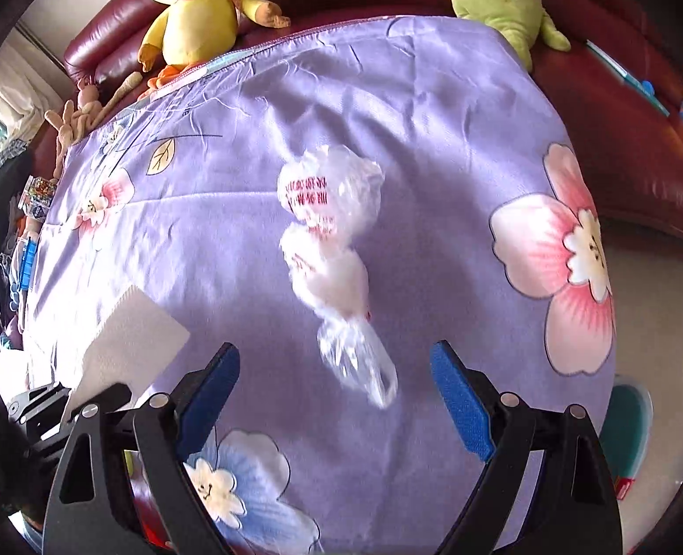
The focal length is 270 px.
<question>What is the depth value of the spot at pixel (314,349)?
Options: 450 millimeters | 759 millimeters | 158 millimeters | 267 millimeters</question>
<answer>158 millimeters</answer>
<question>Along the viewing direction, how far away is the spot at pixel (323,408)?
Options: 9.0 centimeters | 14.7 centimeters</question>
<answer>14.7 centimeters</answer>
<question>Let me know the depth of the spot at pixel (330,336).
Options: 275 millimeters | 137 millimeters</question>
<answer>137 millimeters</answer>
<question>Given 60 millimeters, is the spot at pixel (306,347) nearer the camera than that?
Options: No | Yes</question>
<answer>No</answer>
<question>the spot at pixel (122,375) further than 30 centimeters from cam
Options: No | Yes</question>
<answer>No</answer>
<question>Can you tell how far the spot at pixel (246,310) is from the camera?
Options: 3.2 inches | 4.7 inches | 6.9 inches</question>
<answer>6.9 inches</answer>
